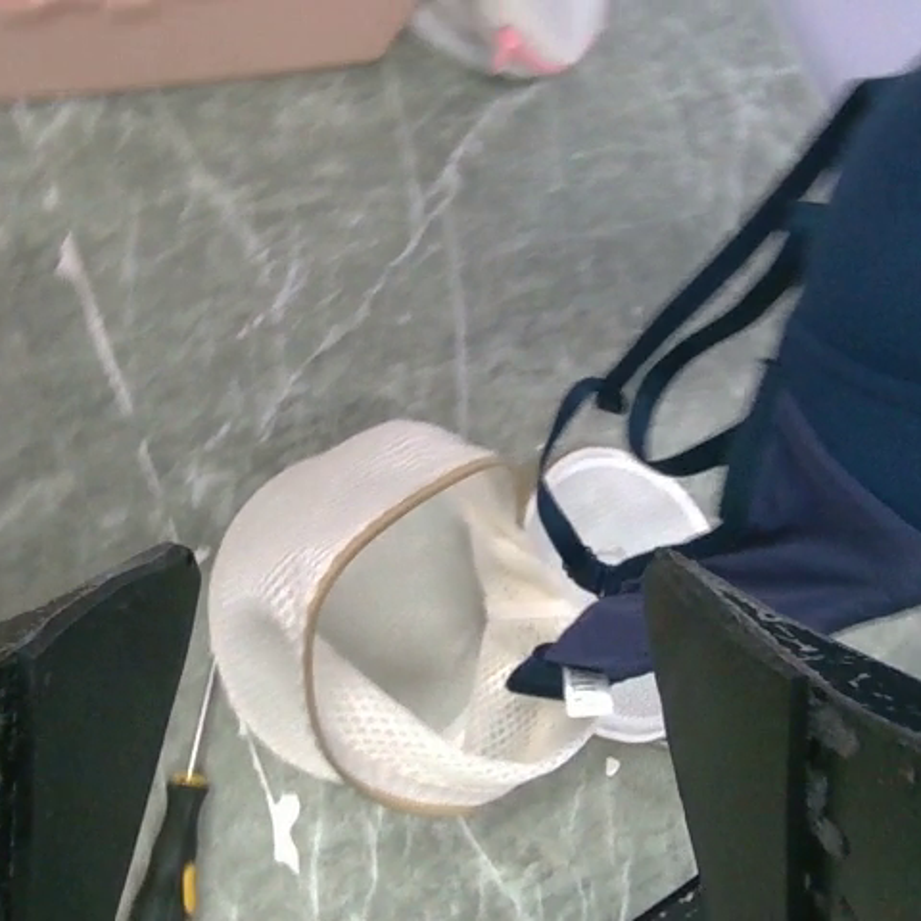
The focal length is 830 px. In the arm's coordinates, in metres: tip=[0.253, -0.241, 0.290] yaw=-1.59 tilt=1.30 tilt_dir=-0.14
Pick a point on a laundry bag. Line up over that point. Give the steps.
Laundry bag: pixel (388, 595)
Going straight down, the gripper lands at: (207, 708)
Error right in the image ≈ 0.084 m
Error up in the image ≈ 0.060 m
Image right, in the arm's axes = (cos(yaw), sin(yaw)) = (cos(-1.59), sin(-1.59)) = (-0.019, -1.000)
Image up, in the arm's axes = (-sin(yaw), cos(yaw)) = (1.000, -0.019)
Move = error right × image right + error up × image up = 0.084 × (-0.019, -1.000) + 0.060 × (1.000, -0.019) = (0.058, -0.085) m
Target = tip + move = (0.253, -0.241) + (0.058, -0.085) = (0.311, -0.326) m
Length of the move = √(0.058² + (-0.085)²) = 0.103 m
Lined up already (within 0.02 m)? 0.103 ≥ 0.02, so no
